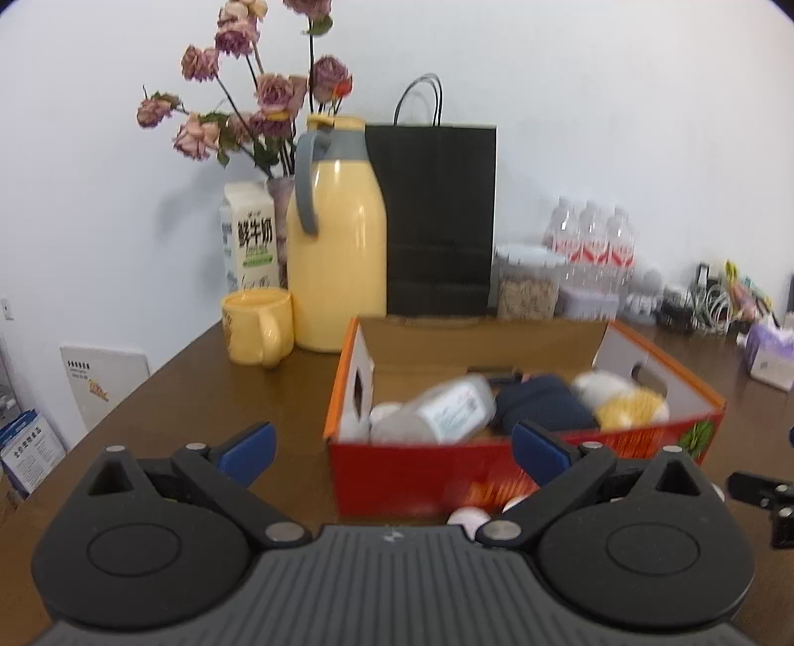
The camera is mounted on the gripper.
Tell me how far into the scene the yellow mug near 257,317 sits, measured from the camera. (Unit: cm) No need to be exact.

The depth is 43 centimetres.

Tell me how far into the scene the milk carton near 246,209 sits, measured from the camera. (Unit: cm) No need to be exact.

The depth is 51 centimetres.

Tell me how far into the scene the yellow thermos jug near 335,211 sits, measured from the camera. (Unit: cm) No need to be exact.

The depth is 44 centimetres.

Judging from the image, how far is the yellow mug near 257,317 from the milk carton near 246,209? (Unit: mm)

I'd say 198 millimetres.

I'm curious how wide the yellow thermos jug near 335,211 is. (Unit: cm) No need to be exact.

Something like 13 centimetres.

